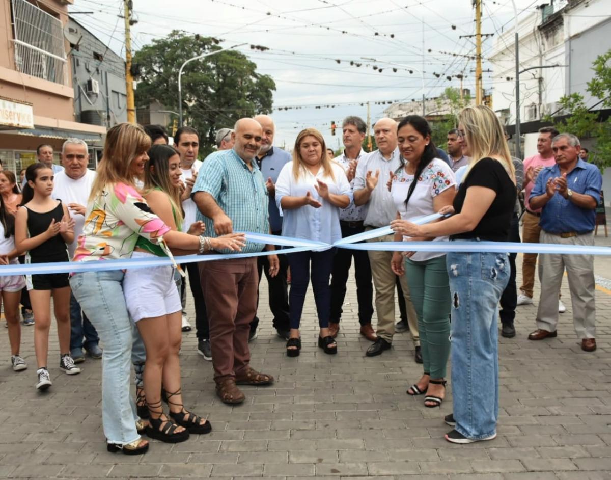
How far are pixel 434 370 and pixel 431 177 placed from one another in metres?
1.50

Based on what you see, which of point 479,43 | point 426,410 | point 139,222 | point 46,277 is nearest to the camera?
point 139,222

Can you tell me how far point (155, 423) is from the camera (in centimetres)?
393

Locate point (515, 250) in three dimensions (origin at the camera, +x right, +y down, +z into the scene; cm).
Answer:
(135, 7, 378)

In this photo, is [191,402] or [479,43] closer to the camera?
[191,402]

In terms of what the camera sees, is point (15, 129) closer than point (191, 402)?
No

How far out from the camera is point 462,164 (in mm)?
6848

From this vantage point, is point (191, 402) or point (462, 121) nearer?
point (462, 121)

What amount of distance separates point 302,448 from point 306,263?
236cm

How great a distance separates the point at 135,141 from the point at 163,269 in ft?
2.75

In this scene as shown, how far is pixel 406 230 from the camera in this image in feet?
12.5

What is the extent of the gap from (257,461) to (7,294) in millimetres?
3197

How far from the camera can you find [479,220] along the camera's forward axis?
3674mm

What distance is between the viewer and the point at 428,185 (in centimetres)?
469

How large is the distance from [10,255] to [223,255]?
7.81 ft

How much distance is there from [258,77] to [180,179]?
181 feet

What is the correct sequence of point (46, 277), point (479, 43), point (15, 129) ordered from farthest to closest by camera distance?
point (479, 43)
point (15, 129)
point (46, 277)

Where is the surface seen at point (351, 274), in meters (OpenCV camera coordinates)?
(0.82, 0.62, 10.53)

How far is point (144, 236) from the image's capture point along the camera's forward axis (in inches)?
143

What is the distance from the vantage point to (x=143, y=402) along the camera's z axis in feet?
14.1

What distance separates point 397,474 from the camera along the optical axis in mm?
3369

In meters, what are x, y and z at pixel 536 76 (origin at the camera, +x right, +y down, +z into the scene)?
(13.94, -9.85, 35.59)

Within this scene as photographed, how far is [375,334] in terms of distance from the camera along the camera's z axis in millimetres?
6262
